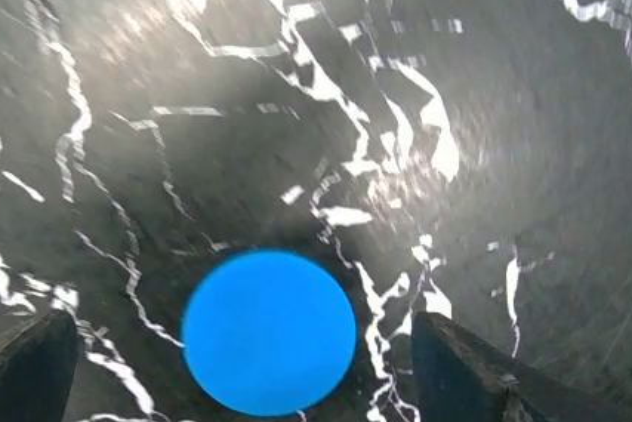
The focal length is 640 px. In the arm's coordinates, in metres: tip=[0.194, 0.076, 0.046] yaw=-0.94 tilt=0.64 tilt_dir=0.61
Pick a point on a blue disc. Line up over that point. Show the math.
Blue disc: at (270, 333)
Spot straight below the gripper: (241, 288)
Gap right in the picture ≈ 0.008 m
Gap up in the picture ≈ -0.014 m
Picture right, in the arm's axes = (cos(yaw), sin(yaw)) = (cos(-0.94), sin(-0.94)) = (0.590, -0.808)
Picture up, in the arm's axes = (-sin(yaw), cos(yaw)) = (0.808, 0.590)
Move = gap right × picture right + gap up × picture up = 0.008 × (0.590, -0.808) + (-0.014) × (0.808, 0.590) = (-0.007, -0.015) m
Goal = tip + move = (0.194, 0.076) + (-0.007, -0.015) = (0.187, 0.061) m
Length of the move = √((-0.007)² + (-0.015)²) = 0.017 m
Lined up to begin with (within 0.02 m)? 0.017 < 0.02, so yes
